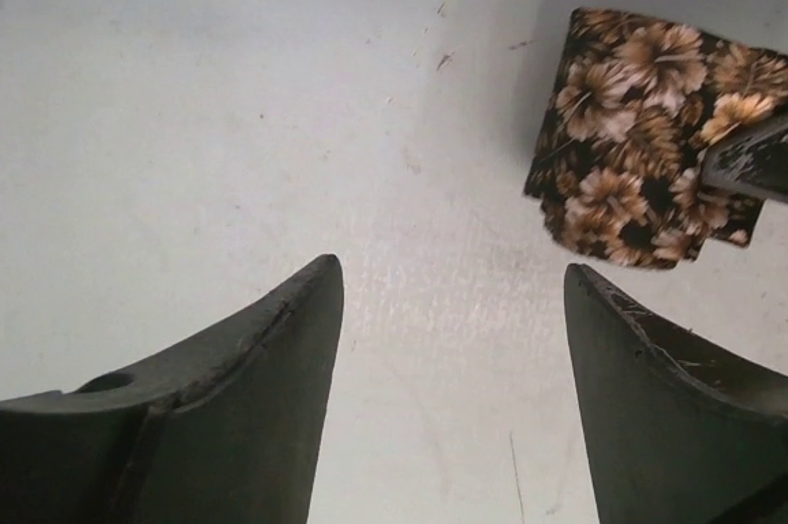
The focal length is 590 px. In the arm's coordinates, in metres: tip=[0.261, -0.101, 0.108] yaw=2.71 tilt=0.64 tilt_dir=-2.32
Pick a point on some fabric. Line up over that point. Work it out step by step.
Fabric: pixel (660, 86)
Where the gripper would land: (394, 182)
Error right in the image ≈ 0.080 m
Error up in the image ≈ 0.042 m
Image right, in the arm's axes = (cos(yaw), sin(yaw)) = (cos(2.71), sin(2.71)) = (-0.908, 0.418)
Image up, in the arm's axes = (-sin(yaw), cos(yaw)) = (-0.418, -0.908)
Move = error right * image right + error up * image up = 0.080 * (-0.908, 0.418) + 0.042 * (-0.418, -0.908) = (-0.090, -0.005) m
New position = tip + move = (0.261, -0.101) + (-0.090, -0.005) = (0.171, -0.106) m
Length of the move = sqrt((-0.090)^2 + (-0.005)^2) = 0.090 m
Lined up before moving (within 0.02 m)? 0.090 >= 0.02, so no
